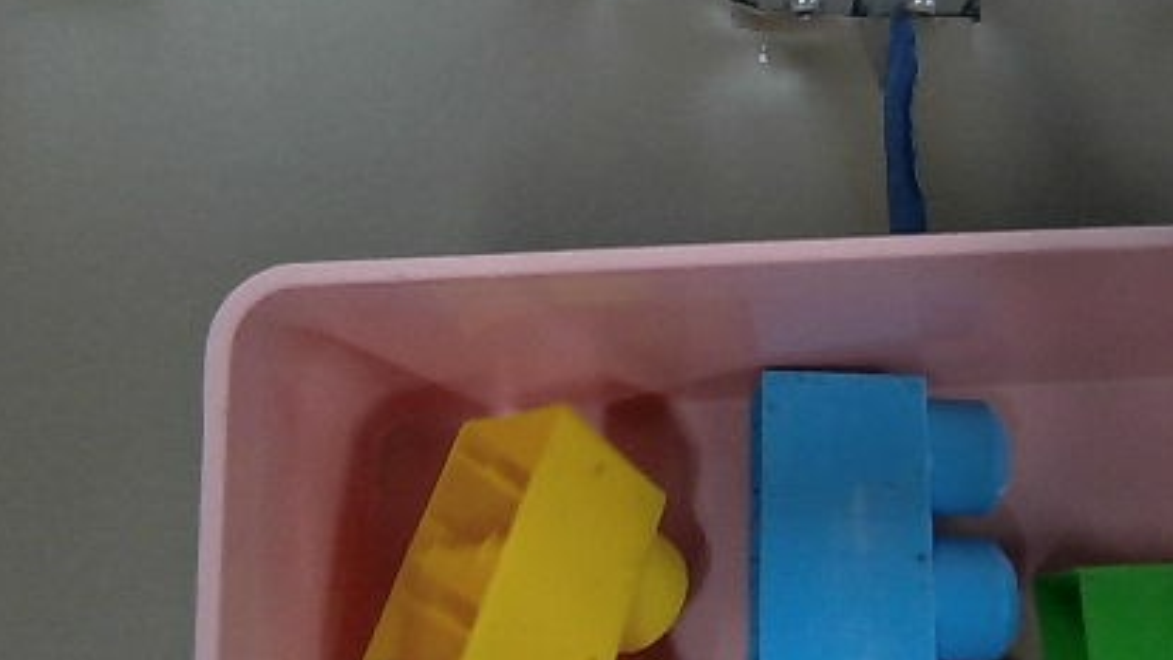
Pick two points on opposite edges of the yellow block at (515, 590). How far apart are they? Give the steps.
Real size ≈ 5.6 cm
Edges: (412, 547), (647, 645)
Size in the image = √((647 − 412)² + (645 − 547)²) = 255 px
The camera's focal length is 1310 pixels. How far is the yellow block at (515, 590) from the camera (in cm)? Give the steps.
Depth = focal length × real size / size in the image = 1310 × 5.6 / 255 = 28.8 cm
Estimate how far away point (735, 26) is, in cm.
35.2
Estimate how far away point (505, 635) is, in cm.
26.0
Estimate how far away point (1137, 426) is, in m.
0.33
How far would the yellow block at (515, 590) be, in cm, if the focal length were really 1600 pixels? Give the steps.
Depth = focal length × real size / size in the image = 1600 × 5.6 / 255 = 35.1 cm
